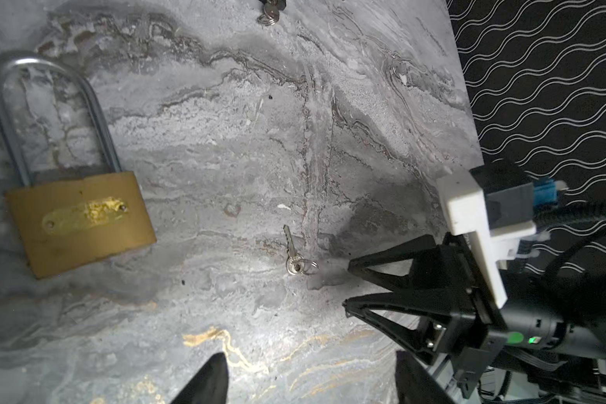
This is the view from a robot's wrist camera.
Sideways bump of the padlock with the gripper: trailing edge is left or right, camera view?
Answer: Right.
Which side, left or right, should the arm veer to deliberately nudge the shackle?
Answer: Left.
Facing the same way as the lens, would the shackle be off to your right or left?
Answer: Left.
If the photo is revealed on screen with an upward wipe, which of the shackle or the padlock shows up first?
Answer: The padlock.
Because of the padlock, which side of the frame is the safe lane, right or left?
Answer: Right.
